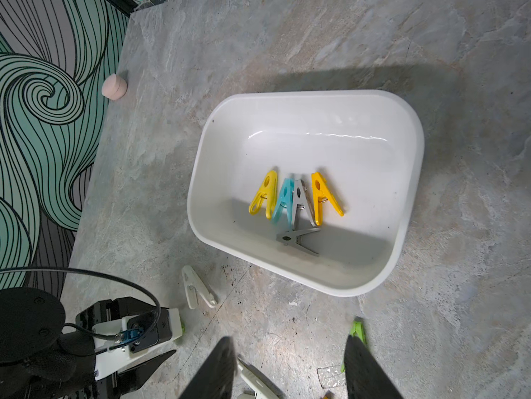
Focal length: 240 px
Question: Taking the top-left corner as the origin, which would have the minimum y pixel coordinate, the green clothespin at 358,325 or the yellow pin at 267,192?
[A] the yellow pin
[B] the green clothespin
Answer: A

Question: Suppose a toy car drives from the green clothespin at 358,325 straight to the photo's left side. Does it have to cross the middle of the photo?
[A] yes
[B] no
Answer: A

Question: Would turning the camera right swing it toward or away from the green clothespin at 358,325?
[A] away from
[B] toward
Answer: B

